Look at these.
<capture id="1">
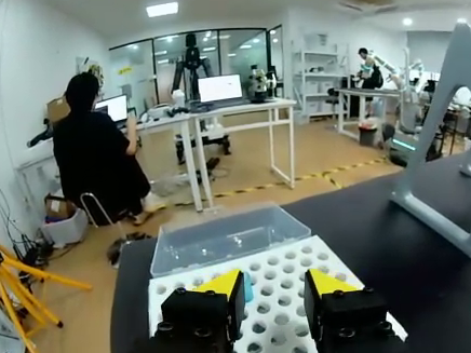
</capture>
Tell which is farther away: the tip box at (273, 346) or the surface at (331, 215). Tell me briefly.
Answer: Looks like the surface at (331, 215).
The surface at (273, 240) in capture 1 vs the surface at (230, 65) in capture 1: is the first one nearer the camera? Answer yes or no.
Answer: Yes
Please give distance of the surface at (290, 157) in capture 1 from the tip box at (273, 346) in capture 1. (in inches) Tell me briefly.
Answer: My estimate is 71.3 inches.
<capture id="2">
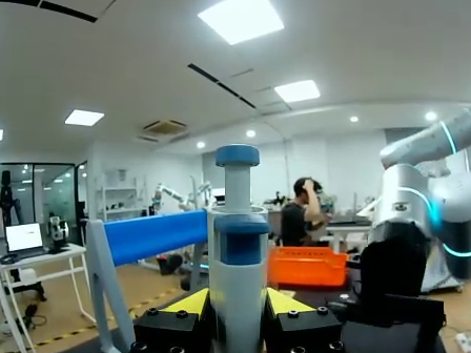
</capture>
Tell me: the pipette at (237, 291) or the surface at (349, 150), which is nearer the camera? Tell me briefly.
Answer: Closer: the pipette at (237, 291)
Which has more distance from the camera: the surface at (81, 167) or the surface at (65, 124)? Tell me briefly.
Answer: The surface at (81, 167) is more distant.
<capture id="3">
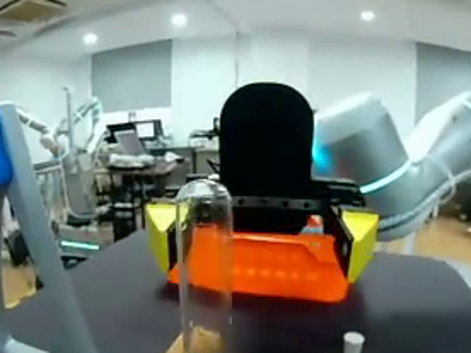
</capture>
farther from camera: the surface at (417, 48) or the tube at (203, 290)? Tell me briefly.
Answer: That's the surface at (417, 48).
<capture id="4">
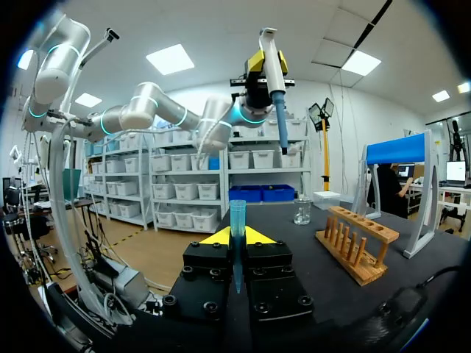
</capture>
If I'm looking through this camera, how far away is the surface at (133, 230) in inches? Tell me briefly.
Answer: Looks like 79.4 inches.
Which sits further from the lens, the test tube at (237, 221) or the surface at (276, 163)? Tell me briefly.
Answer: I think the surface at (276, 163).
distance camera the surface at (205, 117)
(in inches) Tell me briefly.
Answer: It's about 17.8 inches away.
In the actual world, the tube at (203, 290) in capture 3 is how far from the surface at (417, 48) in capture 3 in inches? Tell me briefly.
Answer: I'd say 224.5 inches.
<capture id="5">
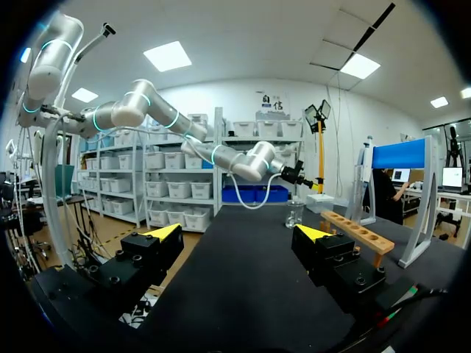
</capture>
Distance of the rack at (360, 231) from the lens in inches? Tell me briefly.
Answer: Approximately 8.0 inches.
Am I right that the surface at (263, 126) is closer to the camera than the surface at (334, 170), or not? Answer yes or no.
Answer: Yes
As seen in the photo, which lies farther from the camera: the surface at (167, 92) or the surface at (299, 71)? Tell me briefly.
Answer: the surface at (167, 92)
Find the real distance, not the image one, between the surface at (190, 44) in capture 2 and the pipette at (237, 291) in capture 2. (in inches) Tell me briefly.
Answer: About 96.5 inches apart.
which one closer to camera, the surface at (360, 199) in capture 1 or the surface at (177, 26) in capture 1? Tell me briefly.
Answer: The surface at (360, 199) in capture 1 is the nearer one.
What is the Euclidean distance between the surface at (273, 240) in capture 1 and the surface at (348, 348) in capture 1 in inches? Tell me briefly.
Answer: They're about 7.0 inches apart.
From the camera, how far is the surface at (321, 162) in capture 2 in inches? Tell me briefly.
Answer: Roughly 205.4 inches.
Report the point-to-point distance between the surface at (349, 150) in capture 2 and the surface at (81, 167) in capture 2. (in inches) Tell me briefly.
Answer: About 267.9 inches apart.
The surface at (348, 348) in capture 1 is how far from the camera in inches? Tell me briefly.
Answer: Approximately 2.1 inches.
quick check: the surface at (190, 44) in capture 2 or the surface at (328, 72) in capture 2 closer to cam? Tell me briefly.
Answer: The closer one is the surface at (190, 44) in capture 2.
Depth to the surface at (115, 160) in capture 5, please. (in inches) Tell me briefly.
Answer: About 92.6 inches from the camera.
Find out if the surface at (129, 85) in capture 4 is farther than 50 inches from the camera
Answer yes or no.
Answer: Yes
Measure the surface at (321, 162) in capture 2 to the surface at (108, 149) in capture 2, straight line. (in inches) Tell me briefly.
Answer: It comes to 197.4 inches.
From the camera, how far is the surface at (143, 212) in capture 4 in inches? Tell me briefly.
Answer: The depth is 85.4 inches.
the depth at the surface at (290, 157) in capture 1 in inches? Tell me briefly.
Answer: The surface at (290, 157) in capture 1 sits about 72.1 inches away.
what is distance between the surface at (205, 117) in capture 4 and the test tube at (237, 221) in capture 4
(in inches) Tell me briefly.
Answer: That's roughly 16.3 inches.
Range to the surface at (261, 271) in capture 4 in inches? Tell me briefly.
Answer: The camera is 2.8 inches from the surface at (261, 271) in capture 4.
